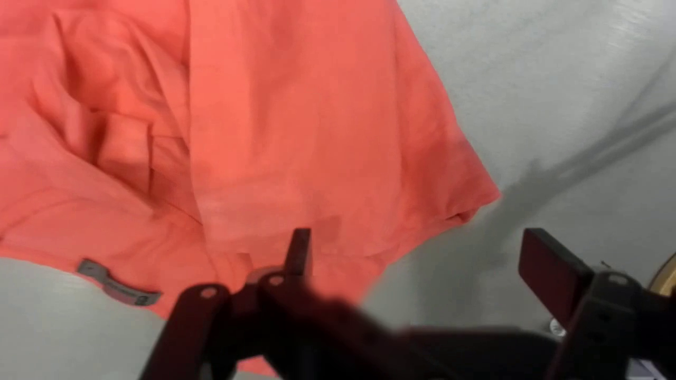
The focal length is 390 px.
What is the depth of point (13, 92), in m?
0.24
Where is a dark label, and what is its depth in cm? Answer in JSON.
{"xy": [119, 286], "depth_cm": 30.4}
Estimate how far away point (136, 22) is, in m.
0.24
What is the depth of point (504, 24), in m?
0.29
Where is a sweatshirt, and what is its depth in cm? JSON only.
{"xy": [317, 132], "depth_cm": 25.3}
